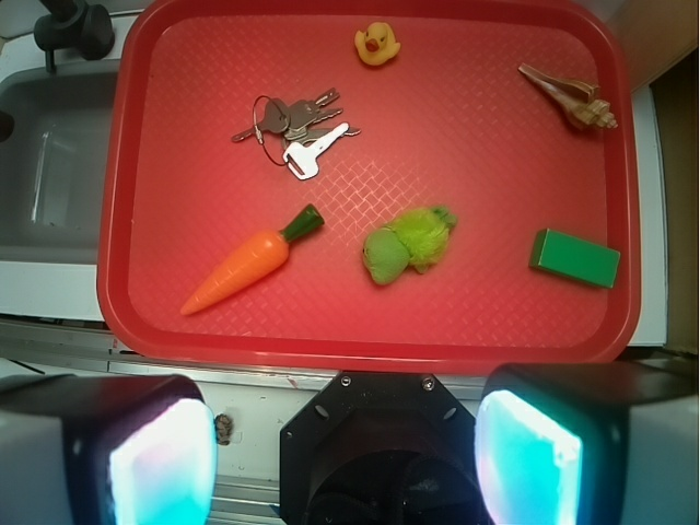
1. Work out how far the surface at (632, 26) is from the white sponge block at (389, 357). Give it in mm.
I can't tell, because I don't see any white sponge block.
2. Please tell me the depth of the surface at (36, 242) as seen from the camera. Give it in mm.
The z-distance from the camera to the surface at (36, 242) is 299 mm.
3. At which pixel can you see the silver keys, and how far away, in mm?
(292, 130), 279 mm
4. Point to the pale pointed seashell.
(569, 97)
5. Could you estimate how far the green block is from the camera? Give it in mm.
The depth of the green block is 256 mm.
